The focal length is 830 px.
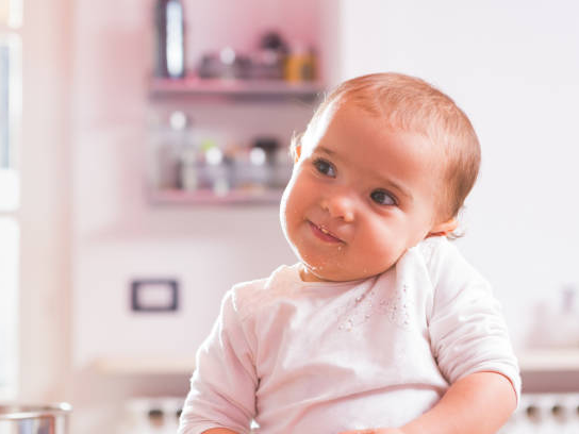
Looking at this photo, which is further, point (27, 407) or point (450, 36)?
point (450, 36)

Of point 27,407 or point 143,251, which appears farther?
point 143,251

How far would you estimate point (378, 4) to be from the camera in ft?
8.55

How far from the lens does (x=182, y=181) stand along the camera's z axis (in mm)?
2539

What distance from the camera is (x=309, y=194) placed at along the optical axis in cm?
72

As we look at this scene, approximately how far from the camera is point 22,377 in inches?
105

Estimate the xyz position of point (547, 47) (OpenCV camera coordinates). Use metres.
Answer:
(0.85, -0.56, 2.73)

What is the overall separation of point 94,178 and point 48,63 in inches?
16.7

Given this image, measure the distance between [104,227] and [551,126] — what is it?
149 centimetres

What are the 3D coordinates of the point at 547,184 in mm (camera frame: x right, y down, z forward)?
(846, -106, 2731)

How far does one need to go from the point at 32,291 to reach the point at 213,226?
63cm

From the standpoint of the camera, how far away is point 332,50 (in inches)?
102

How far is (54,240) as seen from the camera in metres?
2.68

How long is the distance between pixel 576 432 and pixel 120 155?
1690 millimetres

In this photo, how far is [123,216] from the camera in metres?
2.63

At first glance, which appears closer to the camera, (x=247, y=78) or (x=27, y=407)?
(x=27, y=407)

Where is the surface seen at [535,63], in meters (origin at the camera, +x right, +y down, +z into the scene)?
(0.81, -0.50, 2.73)

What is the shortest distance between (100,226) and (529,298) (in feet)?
4.61

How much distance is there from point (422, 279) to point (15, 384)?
2.24 meters

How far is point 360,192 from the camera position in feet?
2.33

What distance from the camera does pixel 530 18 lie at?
8.92ft
